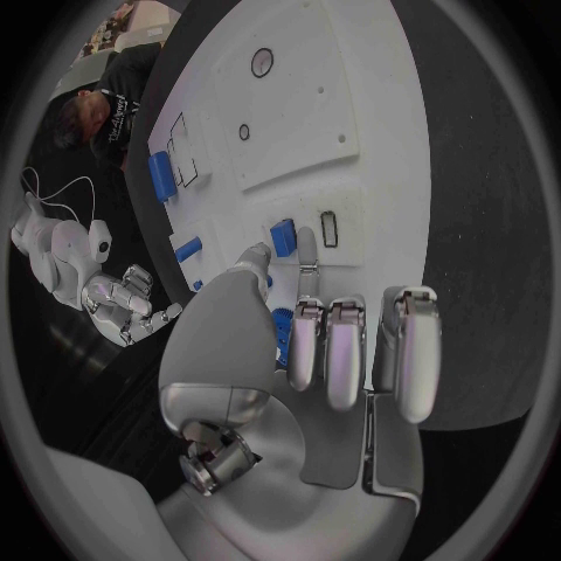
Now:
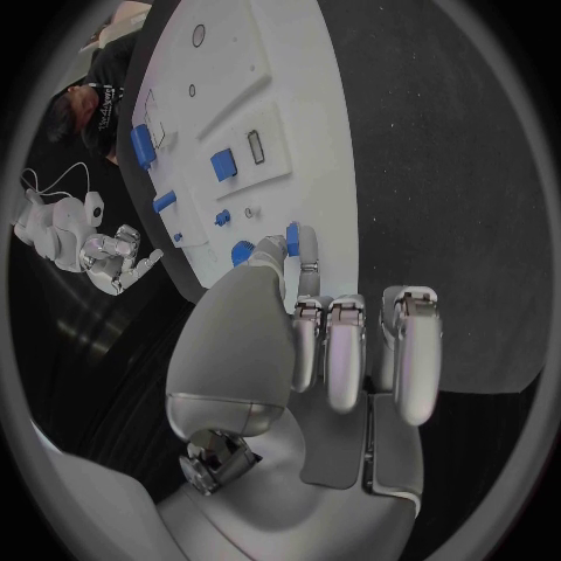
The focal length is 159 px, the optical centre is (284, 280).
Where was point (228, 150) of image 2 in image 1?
[290, 221]
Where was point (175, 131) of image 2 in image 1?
[210, 172]
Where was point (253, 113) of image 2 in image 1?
[332, 192]
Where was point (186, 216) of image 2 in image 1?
[213, 269]
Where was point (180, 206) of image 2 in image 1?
[206, 256]
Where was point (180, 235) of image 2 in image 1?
[201, 283]
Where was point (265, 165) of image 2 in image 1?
[336, 251]
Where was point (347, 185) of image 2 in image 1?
[412, 283]
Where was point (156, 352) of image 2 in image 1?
[152, 381]
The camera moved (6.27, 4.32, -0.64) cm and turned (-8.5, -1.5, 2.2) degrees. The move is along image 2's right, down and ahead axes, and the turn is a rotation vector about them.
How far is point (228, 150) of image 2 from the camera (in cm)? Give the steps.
Match in image 1: (290, 221)
Lens distortion: too large to triangulate
Depth by eye: about 13.2 cm
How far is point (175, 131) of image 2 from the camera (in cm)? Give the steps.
Match in image 1: (210, 172)
Lens distortion: too large to triangulate
Depth by eye: about 15.0 cm
